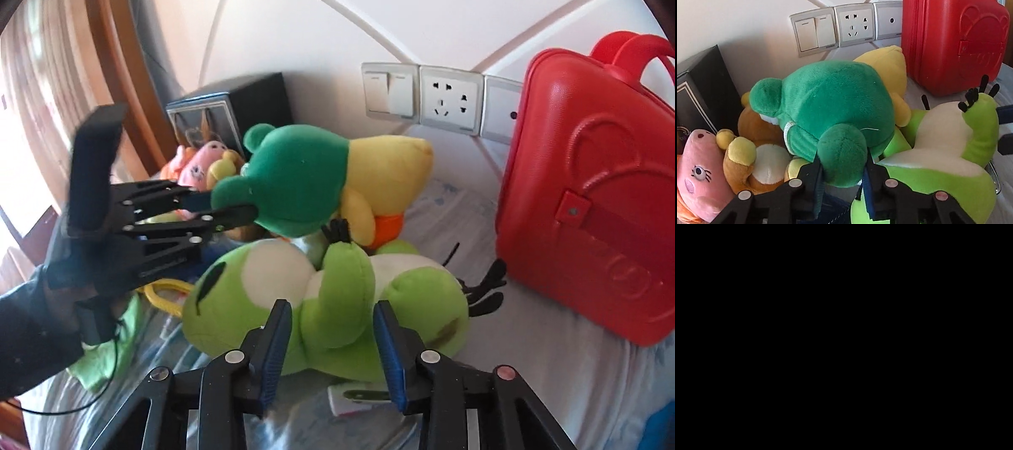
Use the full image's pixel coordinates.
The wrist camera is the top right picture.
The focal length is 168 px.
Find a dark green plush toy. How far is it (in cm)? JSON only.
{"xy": [831, 98], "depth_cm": 12.4}
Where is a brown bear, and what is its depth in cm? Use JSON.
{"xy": [755, 161], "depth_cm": 14.8}
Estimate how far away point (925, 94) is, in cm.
32.2
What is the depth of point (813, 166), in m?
0.094
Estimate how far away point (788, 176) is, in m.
0.146
